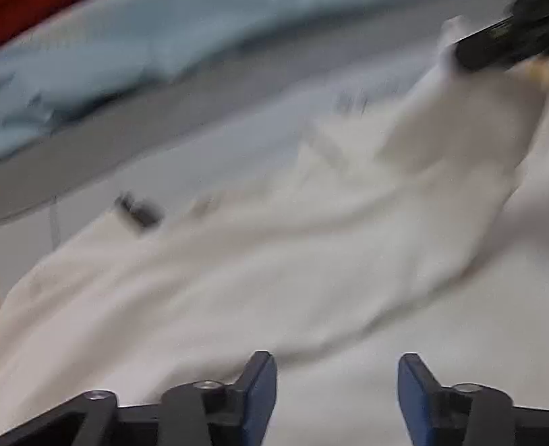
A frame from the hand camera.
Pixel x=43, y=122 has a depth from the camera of 56 centimetres.
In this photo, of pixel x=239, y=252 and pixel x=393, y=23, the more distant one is pixel x=393, y=23.
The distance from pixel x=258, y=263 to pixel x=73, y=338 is 12 centimetres.
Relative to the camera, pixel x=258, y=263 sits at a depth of 30 centimetres.
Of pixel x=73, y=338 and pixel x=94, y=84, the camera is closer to pixel x=73, y=338.
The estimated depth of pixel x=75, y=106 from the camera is 58 centimetres.
